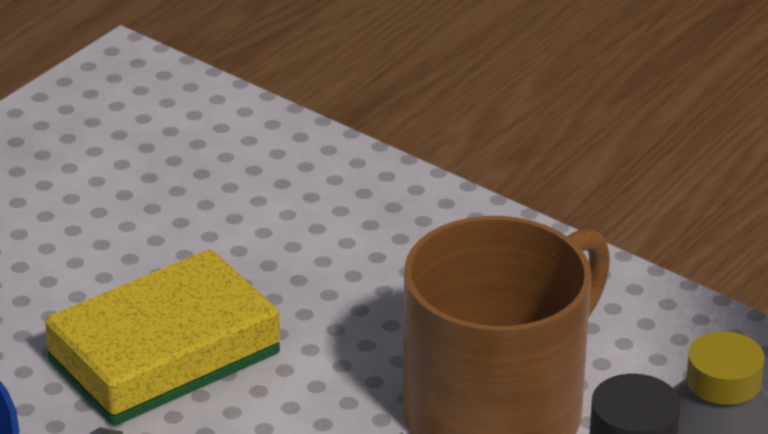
Prompt: What's the distance from my viewpoint to the mug at (504, 360)? [feet]
Response: 3.9 feet

Prompt: the camera and the sponge at (162, 336) more than 3 feet apart? Reply YES or NO.
Response: YES

Prompt: What depth does the camera see the surface at (141, 298) at? [feet]
Response: 4.2 feet

Prompt: How far is the surface at (175, 346) from me, looking through this camera? [feet]
Response: 4.1 feet

Prompt: Seen from the camera, which is farther off, the surface at (21, 62) or the surface at (125, 249)?
Response: The surface at (21, 62)

Prompt: Work out how much farther the surface at (627, 278) lies from the camera than the surface at (684, 410) does. [feet]
Response: 0.9 feet

Prompt: What's the z-distance of the surface at (9, 432) from the camera? [feet]
Response: 3.8 feet

